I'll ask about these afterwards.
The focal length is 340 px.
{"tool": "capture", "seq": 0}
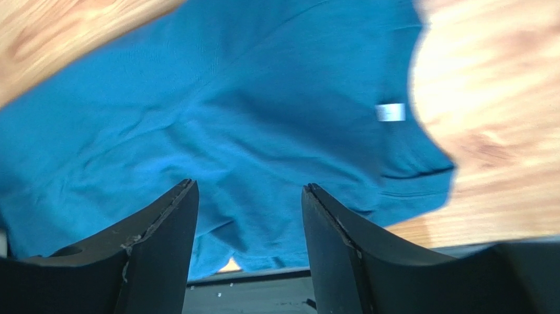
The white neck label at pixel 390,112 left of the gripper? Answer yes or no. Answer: no
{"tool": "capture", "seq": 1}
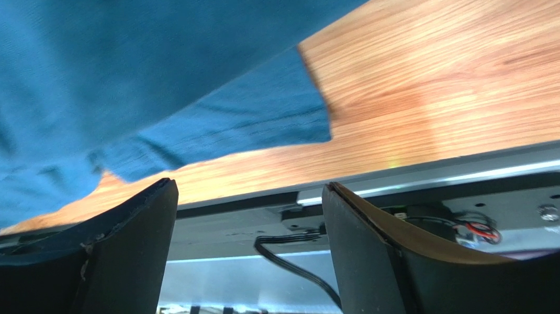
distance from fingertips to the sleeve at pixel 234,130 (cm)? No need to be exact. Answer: Measured from the fingertips, the sleeve at pixel 234,130 is 6 cm away.
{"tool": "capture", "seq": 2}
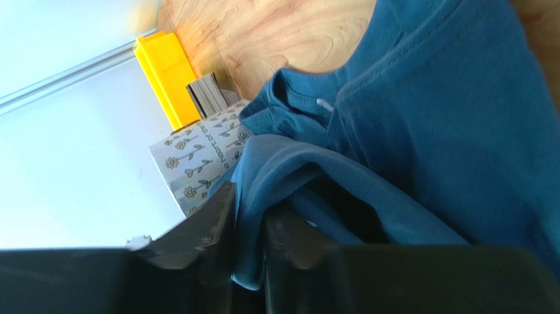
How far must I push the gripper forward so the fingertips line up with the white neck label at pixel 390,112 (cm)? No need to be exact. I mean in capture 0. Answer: The forward offset of the white neck label at pixel 390,112 from the gripper's fingertips along the tool axis is 12 cm.
